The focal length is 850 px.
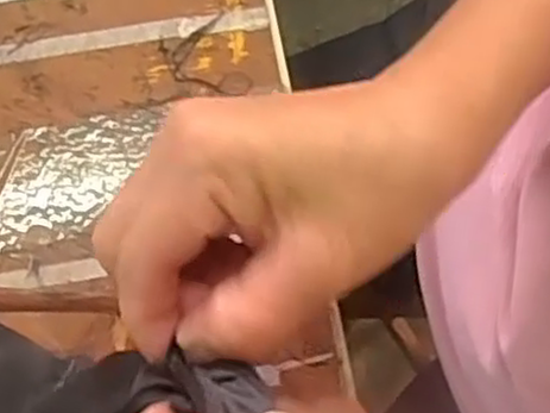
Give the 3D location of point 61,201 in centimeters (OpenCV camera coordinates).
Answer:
(-9.8, -0.2, 38.3)

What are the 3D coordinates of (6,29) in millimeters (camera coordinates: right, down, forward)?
(-129, -85, 394)

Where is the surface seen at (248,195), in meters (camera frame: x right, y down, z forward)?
(-0.007, -0.003, 0.223)

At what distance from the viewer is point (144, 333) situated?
0.792 ft

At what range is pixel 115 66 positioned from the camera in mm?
397

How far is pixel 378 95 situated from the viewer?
0.248 m

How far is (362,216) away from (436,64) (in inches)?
2.18

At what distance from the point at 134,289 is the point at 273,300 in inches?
1.52

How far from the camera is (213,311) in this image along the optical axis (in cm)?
23.6

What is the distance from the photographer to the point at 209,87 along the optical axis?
39.7 centimetres

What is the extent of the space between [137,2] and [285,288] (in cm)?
22.1

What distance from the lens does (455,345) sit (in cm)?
41.1

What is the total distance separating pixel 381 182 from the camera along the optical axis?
23.0 cm

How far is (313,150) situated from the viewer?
226 millimetres

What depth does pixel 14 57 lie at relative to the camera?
1.288ft
